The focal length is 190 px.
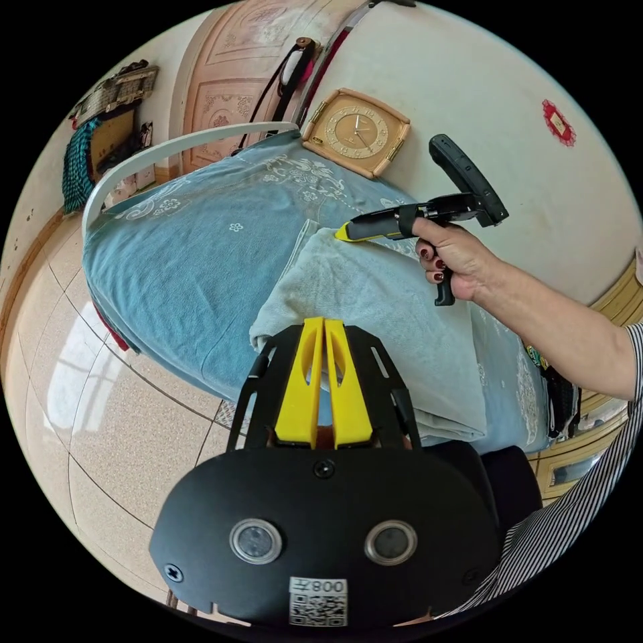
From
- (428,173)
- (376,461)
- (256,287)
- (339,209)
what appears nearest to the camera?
(376,461)

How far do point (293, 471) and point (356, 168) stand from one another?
1.09 meters

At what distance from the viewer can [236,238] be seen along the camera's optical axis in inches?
12.31

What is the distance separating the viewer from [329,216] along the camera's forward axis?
18.54 inches

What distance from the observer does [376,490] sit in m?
0.04

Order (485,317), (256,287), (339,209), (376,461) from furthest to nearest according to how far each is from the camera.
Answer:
1. (485,317)
2. (339,209)
3. (256,287)
4. (376,461)

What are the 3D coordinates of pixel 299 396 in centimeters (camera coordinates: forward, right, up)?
(7.4, -1.0, -2.8)

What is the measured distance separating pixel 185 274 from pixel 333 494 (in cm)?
33.2

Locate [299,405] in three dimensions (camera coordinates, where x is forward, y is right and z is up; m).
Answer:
(0.071, -0.010, -0.031)

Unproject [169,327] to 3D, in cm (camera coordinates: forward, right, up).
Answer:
(21.4, -22.2, 0.1)

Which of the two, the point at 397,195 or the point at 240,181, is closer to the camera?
the point at 240,181

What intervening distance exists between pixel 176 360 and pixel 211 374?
0.201 ft

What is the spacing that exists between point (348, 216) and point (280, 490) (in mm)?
610

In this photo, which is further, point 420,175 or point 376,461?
point 420,175

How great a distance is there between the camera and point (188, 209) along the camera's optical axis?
0.30 meters

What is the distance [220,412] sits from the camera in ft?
2.54

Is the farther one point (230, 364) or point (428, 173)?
point (428, 173)

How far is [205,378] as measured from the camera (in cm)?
22.7

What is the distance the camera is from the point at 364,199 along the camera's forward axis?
0.62 m

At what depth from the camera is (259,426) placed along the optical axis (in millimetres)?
63

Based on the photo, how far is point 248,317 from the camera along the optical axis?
259 mm

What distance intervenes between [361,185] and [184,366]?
0.91 meters

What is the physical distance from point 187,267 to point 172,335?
116 millimetres
